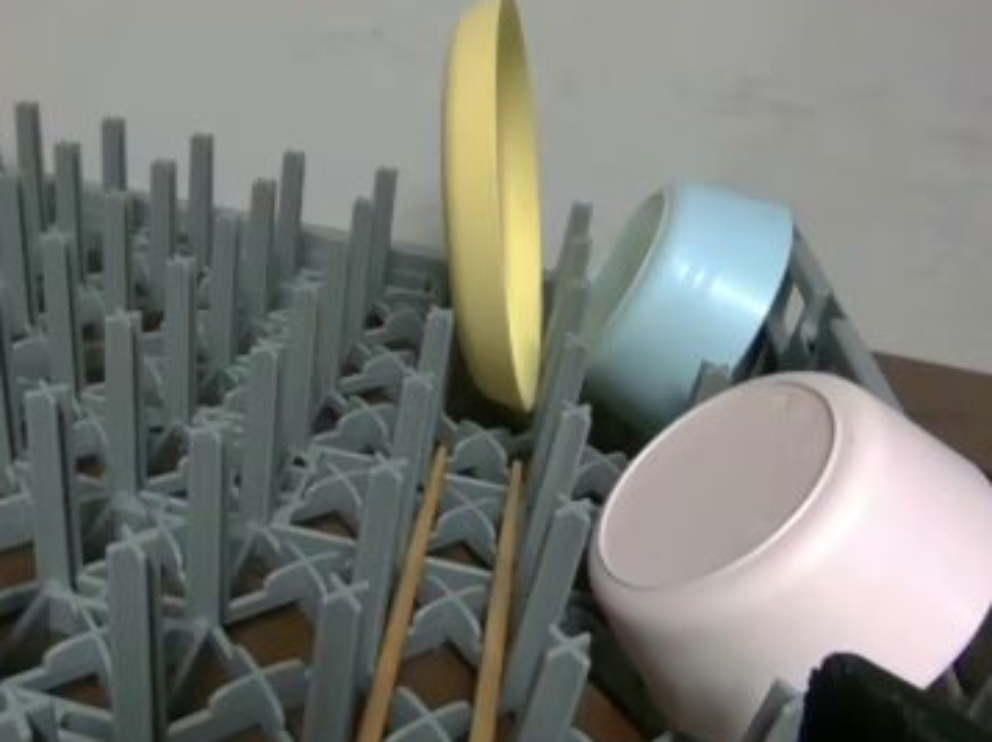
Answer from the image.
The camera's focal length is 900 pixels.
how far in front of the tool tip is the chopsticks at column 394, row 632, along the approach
16.2 centimeters

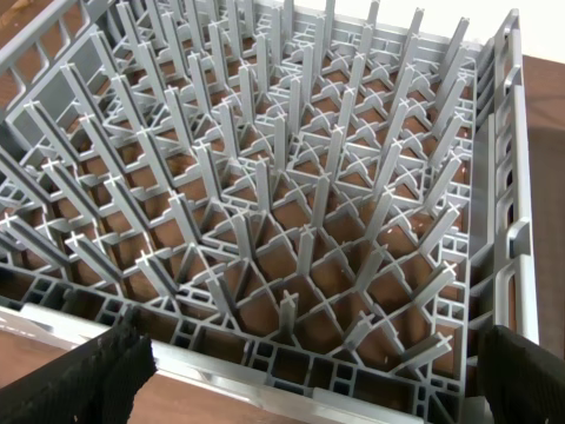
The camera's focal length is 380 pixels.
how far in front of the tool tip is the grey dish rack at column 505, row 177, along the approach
25.4 centimeters

